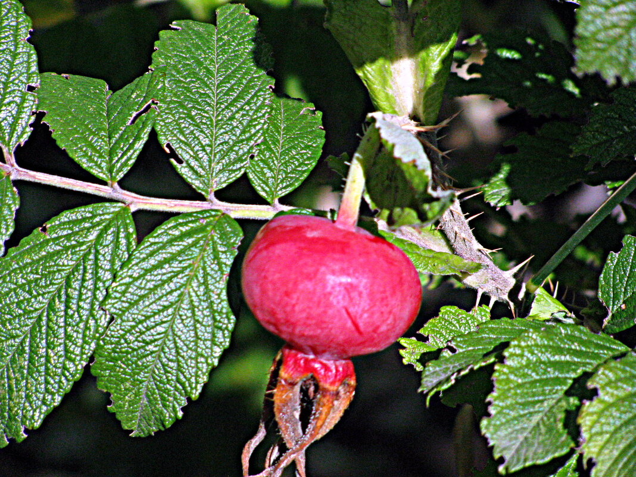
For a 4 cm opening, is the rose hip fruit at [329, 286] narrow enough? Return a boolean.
True
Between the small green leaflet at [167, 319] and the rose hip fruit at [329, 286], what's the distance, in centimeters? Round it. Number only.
3
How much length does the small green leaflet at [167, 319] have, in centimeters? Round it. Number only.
3
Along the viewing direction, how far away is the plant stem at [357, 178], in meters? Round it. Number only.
0.12
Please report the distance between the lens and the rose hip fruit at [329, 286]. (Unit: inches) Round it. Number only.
4
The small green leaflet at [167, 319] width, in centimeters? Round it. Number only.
2
